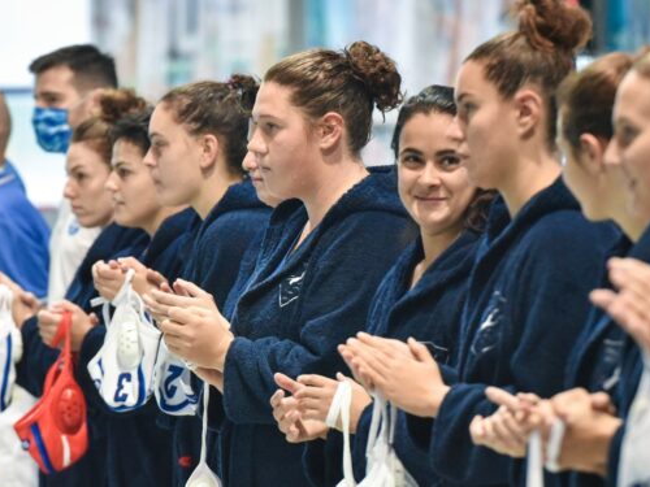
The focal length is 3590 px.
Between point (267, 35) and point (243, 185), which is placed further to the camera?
point (267, 35)

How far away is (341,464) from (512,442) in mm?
1949

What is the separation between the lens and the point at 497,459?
20.2 feet

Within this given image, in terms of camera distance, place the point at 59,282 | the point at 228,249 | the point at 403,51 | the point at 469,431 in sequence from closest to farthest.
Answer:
1. the point at 469,431
2. the point at 228,249
3. the point at 59,282
4. the point at 403,51

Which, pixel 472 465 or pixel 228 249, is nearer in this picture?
pixel 472 465

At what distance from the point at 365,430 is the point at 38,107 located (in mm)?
6106

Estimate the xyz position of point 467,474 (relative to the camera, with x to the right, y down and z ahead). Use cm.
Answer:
(25, 40, 619)

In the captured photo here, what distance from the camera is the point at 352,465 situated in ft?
23.9

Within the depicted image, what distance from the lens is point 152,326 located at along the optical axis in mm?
9048

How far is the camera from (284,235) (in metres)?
8.36

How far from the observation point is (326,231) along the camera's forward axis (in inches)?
309

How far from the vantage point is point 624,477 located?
502 cm

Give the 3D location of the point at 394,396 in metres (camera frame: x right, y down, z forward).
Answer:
(0.12, 0.27, 6.39)

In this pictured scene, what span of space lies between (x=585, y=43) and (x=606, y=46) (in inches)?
295

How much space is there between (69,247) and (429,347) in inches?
191

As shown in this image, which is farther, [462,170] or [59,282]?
[59,282]

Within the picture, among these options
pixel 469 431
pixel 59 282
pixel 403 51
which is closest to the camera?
pixel 469 431

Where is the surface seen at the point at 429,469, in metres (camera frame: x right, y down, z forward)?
(0.19, 0.42, 6.60)

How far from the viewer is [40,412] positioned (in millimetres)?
9767

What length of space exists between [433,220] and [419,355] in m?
0.52

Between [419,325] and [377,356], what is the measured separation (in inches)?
15.5

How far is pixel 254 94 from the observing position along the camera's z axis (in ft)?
29.8

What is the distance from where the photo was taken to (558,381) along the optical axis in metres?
5.91
